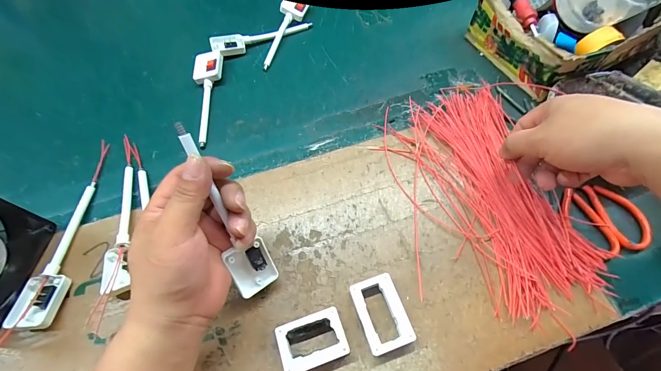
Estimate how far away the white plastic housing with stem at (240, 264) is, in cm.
25.8
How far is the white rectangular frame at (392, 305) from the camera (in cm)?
28.4
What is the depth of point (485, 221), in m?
0.33
